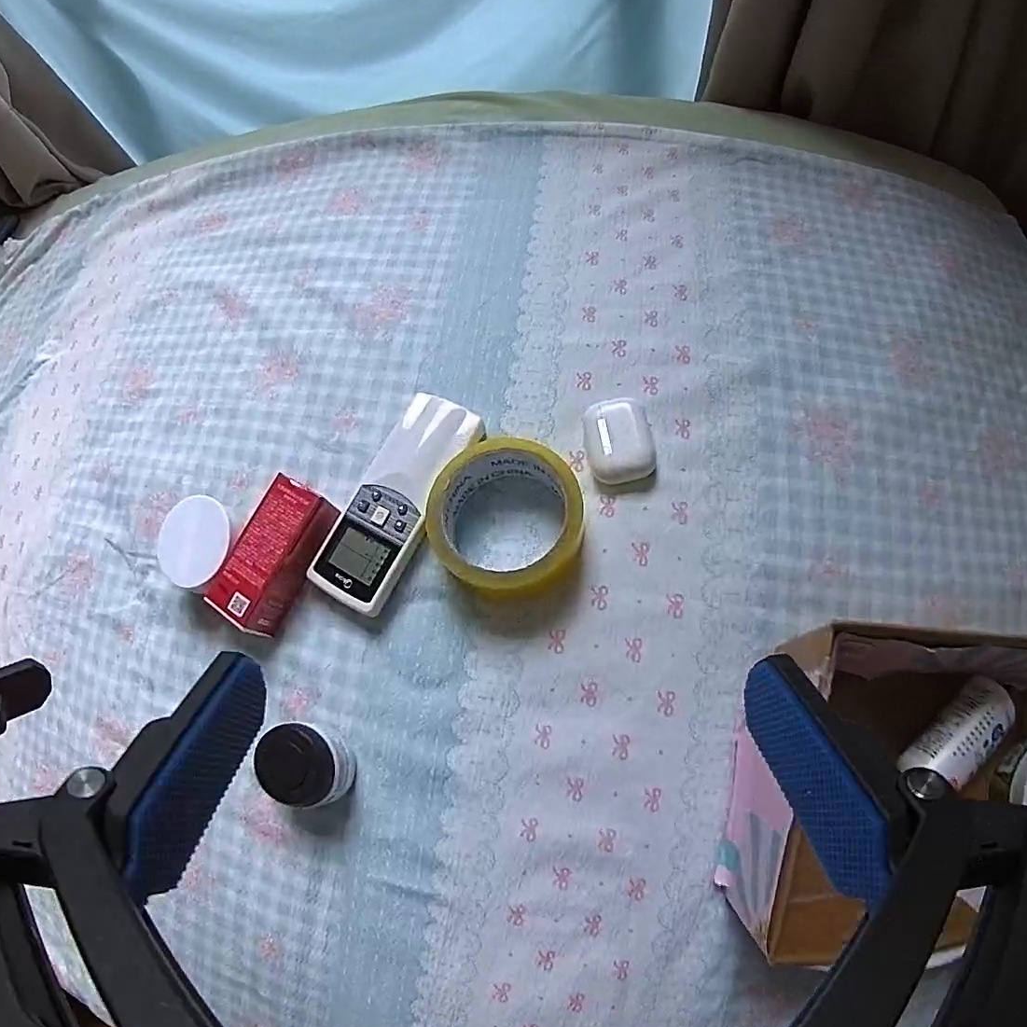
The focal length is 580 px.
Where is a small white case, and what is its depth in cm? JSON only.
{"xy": [616, 426], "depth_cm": 37.2}
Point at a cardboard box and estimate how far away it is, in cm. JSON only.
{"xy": [263, 574], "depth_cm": 35.0}
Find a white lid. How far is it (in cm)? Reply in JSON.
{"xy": [196, 531], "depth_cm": 36.7}
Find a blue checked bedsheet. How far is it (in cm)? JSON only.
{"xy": [843, 346], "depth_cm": 38.4}
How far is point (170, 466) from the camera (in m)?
0.432
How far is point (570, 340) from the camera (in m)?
0.419
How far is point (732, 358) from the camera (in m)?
0.392
